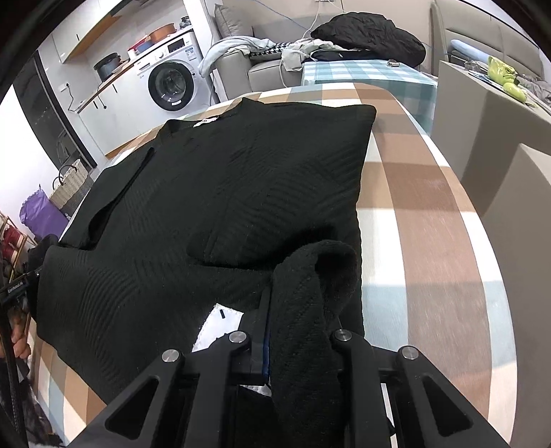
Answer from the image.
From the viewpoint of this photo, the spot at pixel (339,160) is twenty centimetres away.
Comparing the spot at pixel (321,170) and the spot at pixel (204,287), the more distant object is the spot at pixel (321,170).
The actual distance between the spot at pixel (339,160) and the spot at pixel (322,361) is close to eighteen centimetres.
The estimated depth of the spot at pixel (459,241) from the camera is thirteen centimetres.
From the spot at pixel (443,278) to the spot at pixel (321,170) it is fourteen centimetres.
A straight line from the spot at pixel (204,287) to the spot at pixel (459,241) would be twenty centimetres long.
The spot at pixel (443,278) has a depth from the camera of eleven centimetres.
